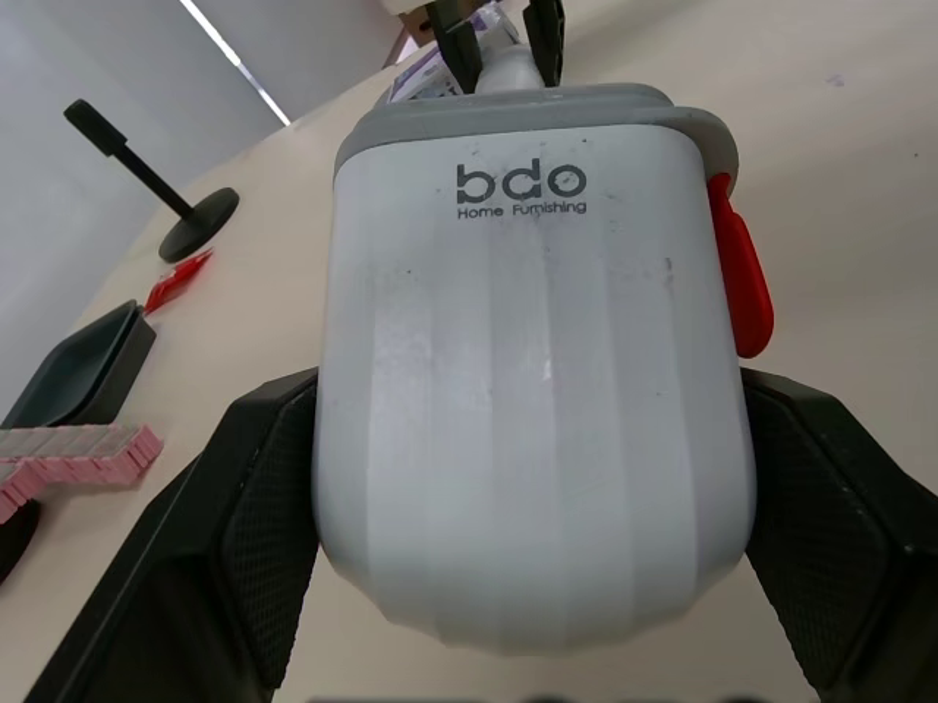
A grasp on the white soap case requires a jaw opening of about six centimetres.
The red latch lies at roughly nine centimetres from the camera.
From the viewpoint of this photo, the white soap case is seven centimetres away.
